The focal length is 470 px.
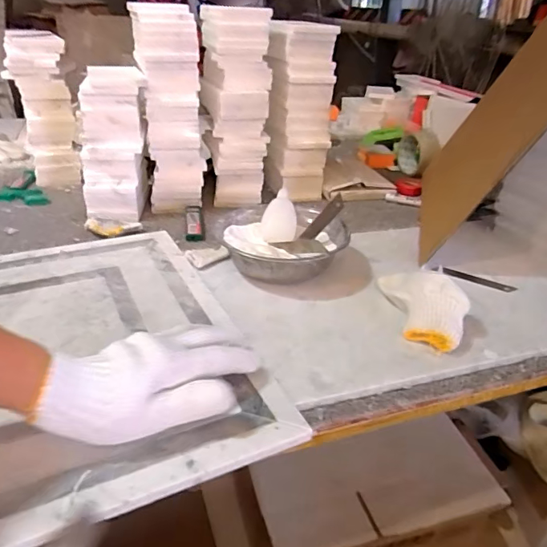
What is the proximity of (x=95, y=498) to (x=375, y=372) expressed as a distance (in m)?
0.255

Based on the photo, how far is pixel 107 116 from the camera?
66.9cm

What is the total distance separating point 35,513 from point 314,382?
230 millimetres

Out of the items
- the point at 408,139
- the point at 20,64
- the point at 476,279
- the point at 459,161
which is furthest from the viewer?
the point at 408,139

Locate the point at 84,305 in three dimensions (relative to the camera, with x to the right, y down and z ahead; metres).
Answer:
(-0.197, 0.034, 0.496)

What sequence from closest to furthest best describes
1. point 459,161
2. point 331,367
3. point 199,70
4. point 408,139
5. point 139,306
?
point 331,367 < point 139,306 < point 199,70 < point 459,161 < point 408,139

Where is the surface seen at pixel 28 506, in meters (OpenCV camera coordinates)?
(-0.153, 0.145, 0.296)

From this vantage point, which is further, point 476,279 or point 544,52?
point 544,52

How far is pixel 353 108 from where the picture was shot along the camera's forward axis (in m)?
1.355

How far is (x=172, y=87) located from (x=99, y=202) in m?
0.202

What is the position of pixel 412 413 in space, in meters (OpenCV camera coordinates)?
(0.126, 0.126, 0.428)

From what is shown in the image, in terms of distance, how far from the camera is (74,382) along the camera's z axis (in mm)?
322

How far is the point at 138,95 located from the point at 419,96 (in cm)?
92.1

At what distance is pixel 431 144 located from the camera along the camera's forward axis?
0.960 metres

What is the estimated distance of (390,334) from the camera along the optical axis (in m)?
0.496

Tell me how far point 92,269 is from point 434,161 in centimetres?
69.1

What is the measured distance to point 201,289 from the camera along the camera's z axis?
0.541 metres

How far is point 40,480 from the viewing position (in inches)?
12.28

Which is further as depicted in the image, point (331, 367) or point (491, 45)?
point (491, 45)

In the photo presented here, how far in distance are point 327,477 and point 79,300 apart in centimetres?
51.4

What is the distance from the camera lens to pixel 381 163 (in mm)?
1017

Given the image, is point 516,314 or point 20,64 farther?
point 20,64

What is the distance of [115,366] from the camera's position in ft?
1.101
